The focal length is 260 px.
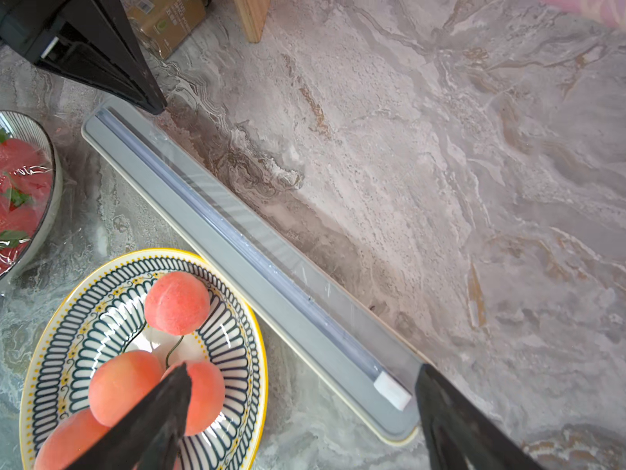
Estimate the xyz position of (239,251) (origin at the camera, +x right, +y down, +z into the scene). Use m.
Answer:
(-0.055, 0.011, 0.195)

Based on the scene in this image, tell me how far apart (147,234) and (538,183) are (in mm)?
384

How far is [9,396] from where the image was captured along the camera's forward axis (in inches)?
9.57

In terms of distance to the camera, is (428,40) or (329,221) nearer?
(329,221)

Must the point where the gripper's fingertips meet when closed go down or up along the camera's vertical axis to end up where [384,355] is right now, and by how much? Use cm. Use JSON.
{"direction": "down", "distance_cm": 2.2}

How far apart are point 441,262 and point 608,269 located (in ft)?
0.426

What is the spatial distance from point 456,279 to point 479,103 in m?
0.170

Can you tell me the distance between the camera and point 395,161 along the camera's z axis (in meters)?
0.267

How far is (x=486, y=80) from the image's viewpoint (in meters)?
0.280

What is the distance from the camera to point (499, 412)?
213 mm

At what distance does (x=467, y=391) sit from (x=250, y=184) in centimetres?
25.7

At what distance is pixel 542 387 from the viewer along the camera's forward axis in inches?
8.48

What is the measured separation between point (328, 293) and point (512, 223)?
18.4cm

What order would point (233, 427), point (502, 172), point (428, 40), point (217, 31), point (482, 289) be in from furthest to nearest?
point (217, 31)
point (428, 40)
point (502, 172)
point (482, 289)
point (233, 427)

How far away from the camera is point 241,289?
19.1 centimetres

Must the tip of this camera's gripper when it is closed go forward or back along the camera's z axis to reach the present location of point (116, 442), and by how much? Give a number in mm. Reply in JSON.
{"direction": "back", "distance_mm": 34}

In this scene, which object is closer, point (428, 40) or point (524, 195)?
point (524, 195)

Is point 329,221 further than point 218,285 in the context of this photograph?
Yes

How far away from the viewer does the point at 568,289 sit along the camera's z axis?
0.754ft

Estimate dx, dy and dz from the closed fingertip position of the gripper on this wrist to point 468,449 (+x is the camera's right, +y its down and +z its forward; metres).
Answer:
(0.042, -0.001, -0.030)

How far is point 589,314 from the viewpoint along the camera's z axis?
0.224m

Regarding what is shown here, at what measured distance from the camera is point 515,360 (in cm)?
22.1

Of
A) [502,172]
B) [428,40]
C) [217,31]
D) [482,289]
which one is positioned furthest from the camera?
[217,31]

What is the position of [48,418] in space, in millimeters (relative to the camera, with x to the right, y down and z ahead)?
(-223, 144, 213)

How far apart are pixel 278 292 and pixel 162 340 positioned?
0.435ft

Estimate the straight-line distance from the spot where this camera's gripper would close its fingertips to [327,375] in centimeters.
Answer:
8.6

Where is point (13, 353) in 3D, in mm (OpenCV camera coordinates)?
(-303, 112, 252)
